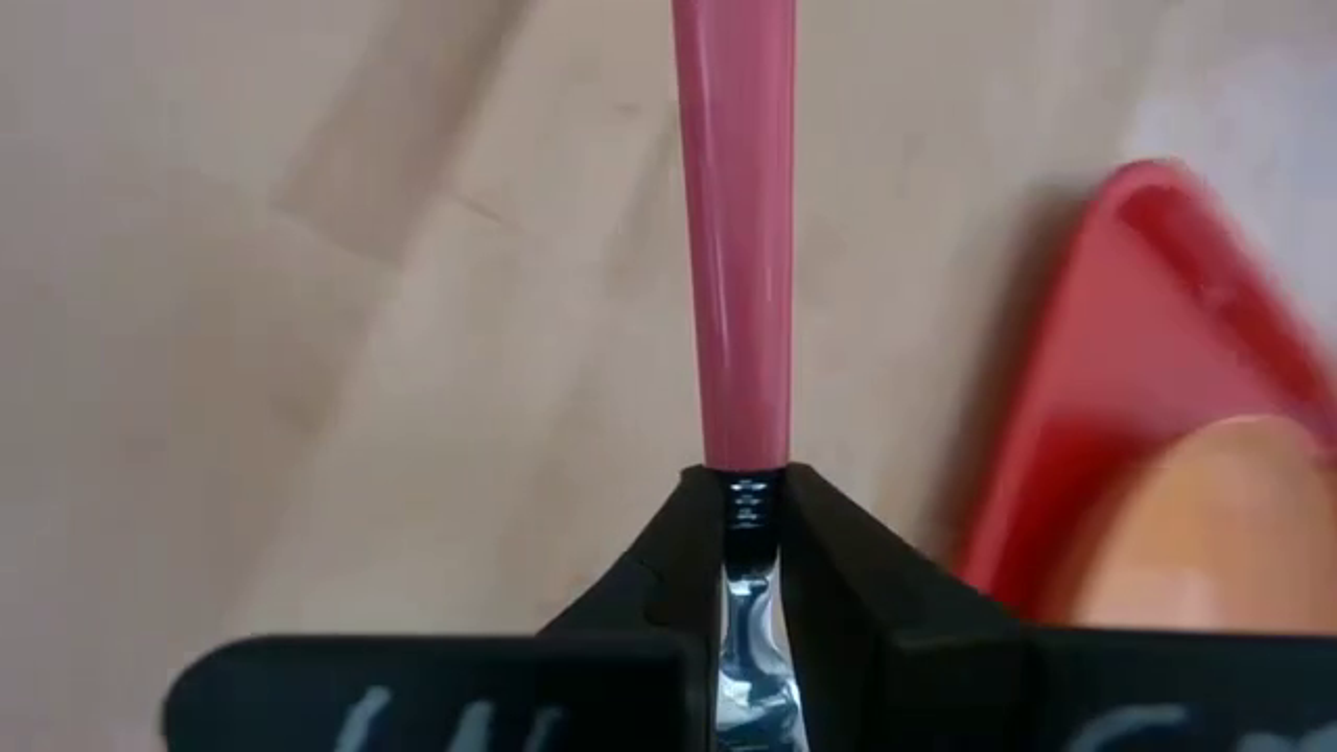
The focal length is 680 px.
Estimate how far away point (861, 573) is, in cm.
6.8
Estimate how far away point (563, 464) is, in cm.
16.8
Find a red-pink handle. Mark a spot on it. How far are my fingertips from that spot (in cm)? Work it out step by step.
Where the fingertips would meet: at (737, 492), depth ≈ 10.9 cm
Red-pink handle: at (736, 32), depth ≈ 9.8 cm
Ahead = object depth - fingertip depth = 9.8 - 10.9 = -1.1 cm
Right of the fingertips ≈ -0.1 cm
Down from the fingertips ≈ -6.9 cm
Straight-line distance = √(ahead² + right² + down²) = √((-1.1)² + (-0.1)² + (-6.9)²) = 7.0 cm
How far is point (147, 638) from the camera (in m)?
0.128
